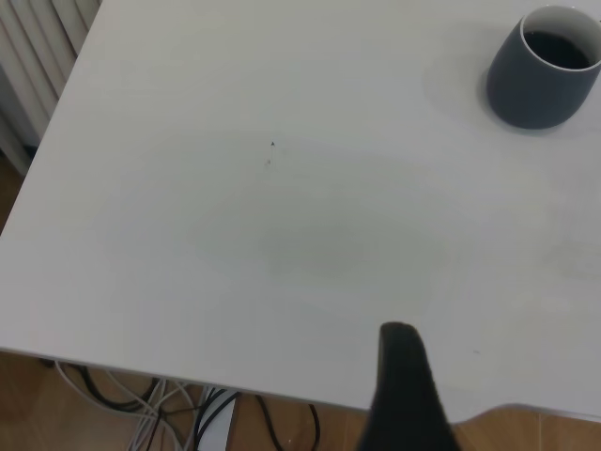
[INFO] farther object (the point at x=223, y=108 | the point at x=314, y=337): The point at x=223, y=108.
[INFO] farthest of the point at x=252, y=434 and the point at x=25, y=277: The point at x=252, y=434.
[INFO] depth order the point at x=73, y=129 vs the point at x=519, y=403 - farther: The point at x=73, y=129.
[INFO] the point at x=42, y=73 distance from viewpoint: 88.5 centimeters.
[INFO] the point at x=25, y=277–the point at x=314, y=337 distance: 25.0 centimeters.
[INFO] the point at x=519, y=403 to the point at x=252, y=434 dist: 80.1 centimeters.
